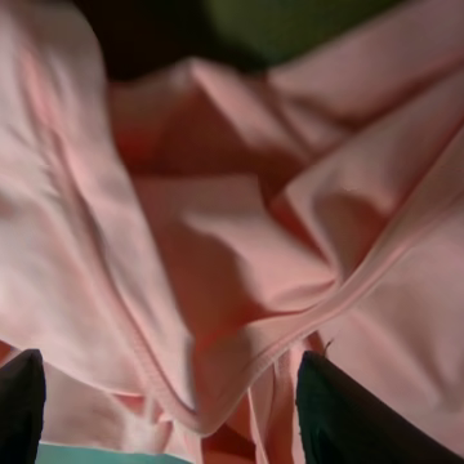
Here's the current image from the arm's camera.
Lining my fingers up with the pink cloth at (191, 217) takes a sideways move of 0.6 cm to the right.
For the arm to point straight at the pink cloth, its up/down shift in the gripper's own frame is 2.2 cm up.
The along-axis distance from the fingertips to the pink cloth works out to 4.6 cm.
